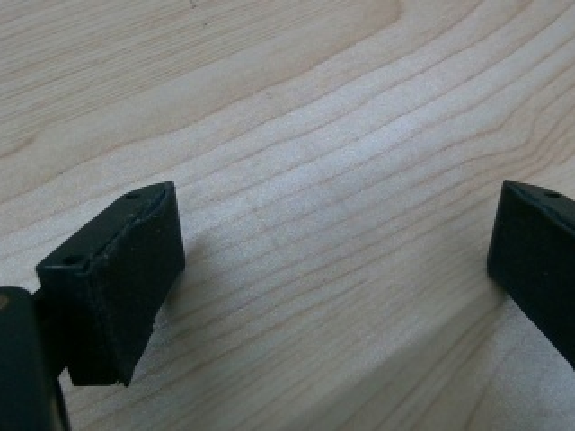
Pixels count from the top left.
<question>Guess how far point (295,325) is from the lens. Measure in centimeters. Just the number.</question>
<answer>9.5</answer>
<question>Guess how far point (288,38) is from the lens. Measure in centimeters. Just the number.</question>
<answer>13.4</answer>
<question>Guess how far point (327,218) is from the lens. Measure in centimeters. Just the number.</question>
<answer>10.7</answer>
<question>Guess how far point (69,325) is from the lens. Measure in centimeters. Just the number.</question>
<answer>6.5</answer>
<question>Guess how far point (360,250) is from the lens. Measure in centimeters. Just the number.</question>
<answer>10.2</answer>
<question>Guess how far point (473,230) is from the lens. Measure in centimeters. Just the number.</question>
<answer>10.3</answer>
